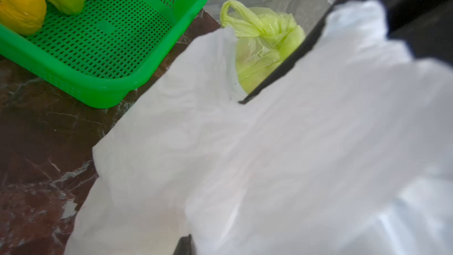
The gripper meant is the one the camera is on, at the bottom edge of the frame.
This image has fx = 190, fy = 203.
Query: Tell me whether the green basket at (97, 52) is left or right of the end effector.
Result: Left.
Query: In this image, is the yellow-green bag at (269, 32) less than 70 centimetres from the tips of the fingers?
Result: Yes.
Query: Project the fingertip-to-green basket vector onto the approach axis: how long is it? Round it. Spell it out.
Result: Twenty-nine centimetres.
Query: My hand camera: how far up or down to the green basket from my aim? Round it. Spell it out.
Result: Seven centimetres up.
